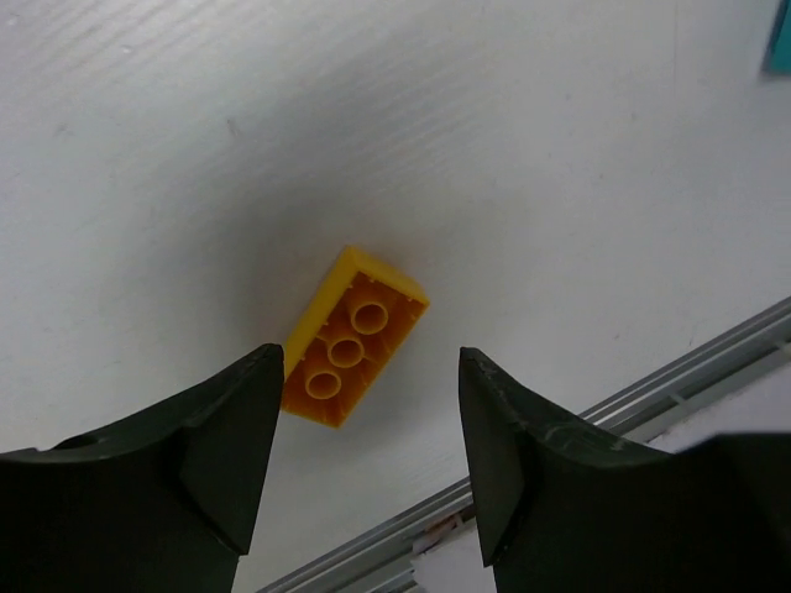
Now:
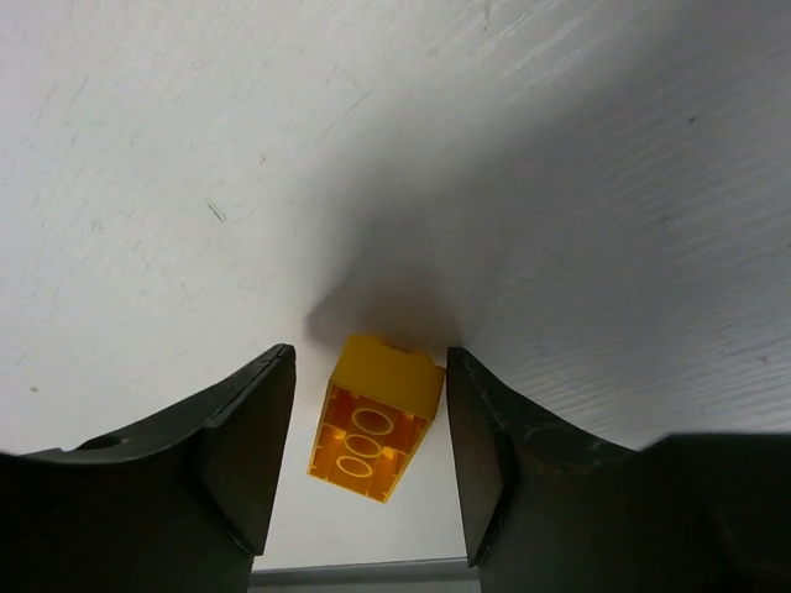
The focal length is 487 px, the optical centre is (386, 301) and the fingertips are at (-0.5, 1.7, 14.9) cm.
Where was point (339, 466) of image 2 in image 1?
[306, 388]
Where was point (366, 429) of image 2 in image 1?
[359, 328]
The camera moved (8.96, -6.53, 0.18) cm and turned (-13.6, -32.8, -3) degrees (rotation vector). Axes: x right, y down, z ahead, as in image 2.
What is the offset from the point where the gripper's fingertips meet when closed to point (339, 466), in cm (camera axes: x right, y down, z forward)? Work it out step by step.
Same point in image 1: (306, 388)
Lens distortion: small
Corrected for the turn = (306, 388) rotated by (13.6, 32.8, 3) degrees = (596, 274)
Disparity in x = 596 − 339 = 257 px
Pixels from centre = 596 − 386 = 210 px
Depth = (focal length × move right − pixels from centre × move ahead) / disparity = (487 × 8.96 − 210 × 0.18) / 257 = (4363.52 − 37.8) / 257 = 4325.72 / 257 = 16.8 cm
Right of the camera = (x − centre x) × depth / focal length = (339 − 386) × 16.8 / 487 = -1.6 cm
Down from the camera = (y − centre y) × depth / focal length = (466 − 301) × 16.8 / 487 = 5.7 cm
From the fingertips = (right, down, depth) − fingertips = (-1.6, 5.7, 16.8) − (-0.5, 1.7, 14.9) = (-1.1, 4.0, 1.9) cm
Between the fingers? no
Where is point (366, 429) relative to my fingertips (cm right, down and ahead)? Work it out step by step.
Same point in image 1: (359, 328)
Lens distortion: small
Corrected for the turn = (359, 328) rotated by (13.6, 32.8, 3) degrees = (668, 210)
Disparity in x = 668 − 366 = 302 px
Pixels from centre = 668 − 386 = 282 px
Depth = (focal length × move right − pixels from centre × move ahead) / disparity = (487 × 8.96 − 282 × 0.18) / 302 = (4363.52 − 50.76) / 302 = 4312.76 / 302 = 14.3 cm
Right of the camera = (x − centre x) × depth / focal length = (366 − 386) × 14.3 / 487 = -0.6 cm
Down from the camera = (y − centre y) × depth / focal length = (429 − 301) × 14.3 / 487 = 3.8 cm
From the fingertips = (right, down, depth) − fingertips = (-0.6, 3.8, 14.3) − (-0.5, 1.7, 14.9) = (-0.1, 2.1, -0.6) cm
Between the fingers? yes
